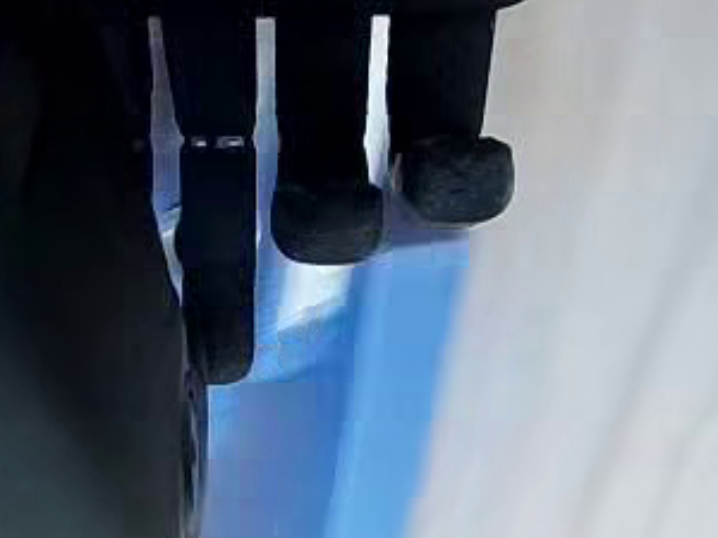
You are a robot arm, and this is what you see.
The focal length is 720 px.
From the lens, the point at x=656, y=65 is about 5.8in away.
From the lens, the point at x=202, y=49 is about 4.5in away.
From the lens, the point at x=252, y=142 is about 5.1in away.
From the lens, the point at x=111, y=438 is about 2.5in away.
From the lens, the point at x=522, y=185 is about 7.2in away.
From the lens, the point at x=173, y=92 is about 4.7in away.
